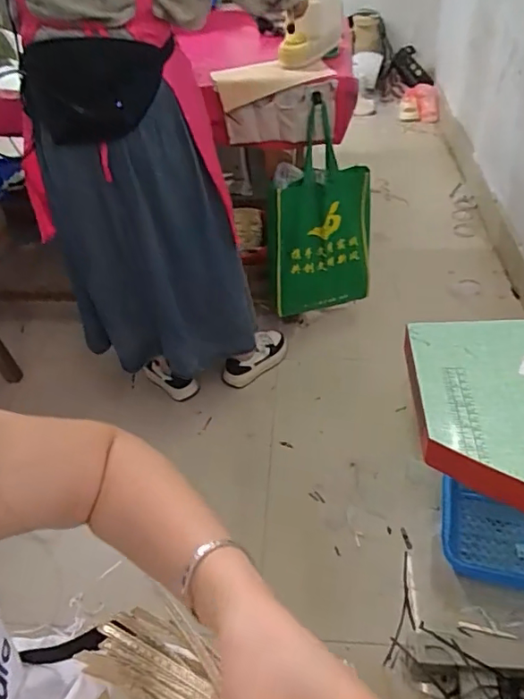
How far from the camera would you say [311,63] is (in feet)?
4.29

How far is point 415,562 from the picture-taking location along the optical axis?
1138 millimetres

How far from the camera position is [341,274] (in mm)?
1539

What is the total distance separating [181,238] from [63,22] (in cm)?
41.7

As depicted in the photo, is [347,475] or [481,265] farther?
[481,265]

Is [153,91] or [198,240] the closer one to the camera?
[153,91]

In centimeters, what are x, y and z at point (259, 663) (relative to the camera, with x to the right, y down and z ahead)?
(-0.1, 14.3, 23.8)

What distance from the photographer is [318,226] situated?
1.43 m

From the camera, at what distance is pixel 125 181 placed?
1.02 metres

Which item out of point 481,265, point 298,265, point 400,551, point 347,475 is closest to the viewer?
point 400,551

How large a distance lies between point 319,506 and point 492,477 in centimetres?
85.9

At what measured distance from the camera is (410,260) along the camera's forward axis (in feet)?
6.60

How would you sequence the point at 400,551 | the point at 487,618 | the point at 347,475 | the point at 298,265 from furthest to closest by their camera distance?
the point at 298,265 → the point at 347,475 → the point at 400,551 → the point at 487,618

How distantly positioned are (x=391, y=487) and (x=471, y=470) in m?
0.84

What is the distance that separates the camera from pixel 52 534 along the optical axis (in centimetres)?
115.6

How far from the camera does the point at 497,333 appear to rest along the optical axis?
55.8 cm

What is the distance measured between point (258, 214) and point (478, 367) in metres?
1.40

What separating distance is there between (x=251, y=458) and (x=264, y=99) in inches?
36.18

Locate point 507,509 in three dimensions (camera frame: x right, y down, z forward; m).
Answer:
(0.553, 0.362, 1.179)

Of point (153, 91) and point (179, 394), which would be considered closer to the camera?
point (153, 91)

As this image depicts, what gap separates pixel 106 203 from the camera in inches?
41.83

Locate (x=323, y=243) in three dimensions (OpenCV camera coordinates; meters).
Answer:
(0.167, -0.290, 1.429)

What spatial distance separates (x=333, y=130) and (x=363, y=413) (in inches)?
29.36
